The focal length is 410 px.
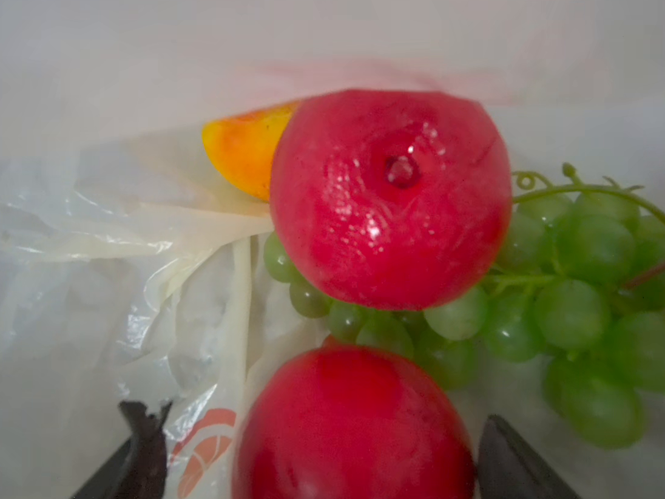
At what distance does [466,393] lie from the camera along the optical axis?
0.140 m

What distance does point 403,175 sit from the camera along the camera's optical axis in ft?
0.255

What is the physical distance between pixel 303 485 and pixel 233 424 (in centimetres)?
7.0

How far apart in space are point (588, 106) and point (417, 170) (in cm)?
14.1

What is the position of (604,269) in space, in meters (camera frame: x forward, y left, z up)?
(0.120, -0.078, -0.005)

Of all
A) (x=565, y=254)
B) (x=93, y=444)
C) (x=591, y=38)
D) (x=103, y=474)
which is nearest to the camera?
(x=103, y=474)

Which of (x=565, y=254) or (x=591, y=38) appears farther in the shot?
(x=591, y=38)

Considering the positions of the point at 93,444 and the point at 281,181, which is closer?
the point at 281,181

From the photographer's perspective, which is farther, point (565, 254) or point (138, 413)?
point (138, 413)

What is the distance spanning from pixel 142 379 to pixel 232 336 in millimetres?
38

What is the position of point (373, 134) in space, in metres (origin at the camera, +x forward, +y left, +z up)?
(0.079, -0.008, 0.021)

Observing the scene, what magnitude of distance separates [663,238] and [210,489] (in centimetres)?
16.1

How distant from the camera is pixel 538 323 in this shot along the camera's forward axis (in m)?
0.123

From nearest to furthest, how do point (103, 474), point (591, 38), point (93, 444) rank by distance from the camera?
point (103, 474) → point (93, 444) → point (591, 38)

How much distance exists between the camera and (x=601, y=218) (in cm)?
12.3

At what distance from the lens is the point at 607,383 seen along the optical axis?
0.371 feet

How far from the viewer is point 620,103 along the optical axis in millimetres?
171

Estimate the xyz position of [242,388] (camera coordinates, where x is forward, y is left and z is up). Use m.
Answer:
(0.153, 0.033, -0.046)

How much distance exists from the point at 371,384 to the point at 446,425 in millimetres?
19

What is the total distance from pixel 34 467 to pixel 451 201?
17.6 cm

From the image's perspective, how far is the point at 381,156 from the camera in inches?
3.08

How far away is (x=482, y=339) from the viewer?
0.464ft

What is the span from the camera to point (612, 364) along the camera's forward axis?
11.3cm
